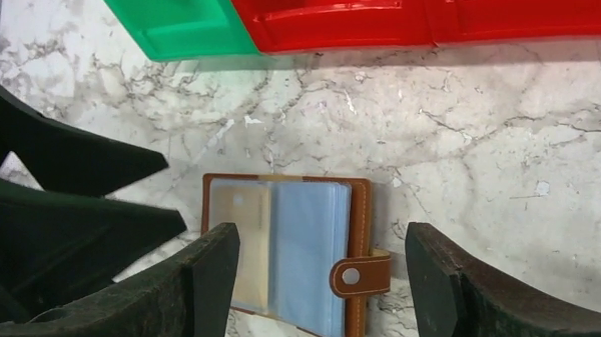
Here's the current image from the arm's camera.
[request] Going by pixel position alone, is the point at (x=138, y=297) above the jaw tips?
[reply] No.
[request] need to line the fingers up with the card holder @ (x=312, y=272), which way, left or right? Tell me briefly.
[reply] Hmm, left.
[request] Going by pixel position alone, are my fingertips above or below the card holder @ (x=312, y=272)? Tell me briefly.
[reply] In the image, the fingertips are above the card holder @ (x=312, y=272).
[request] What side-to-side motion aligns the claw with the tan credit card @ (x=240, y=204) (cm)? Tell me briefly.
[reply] Roughly 6.7 centimetres left for the tan credit card.
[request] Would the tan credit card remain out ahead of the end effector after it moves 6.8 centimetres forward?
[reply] yes
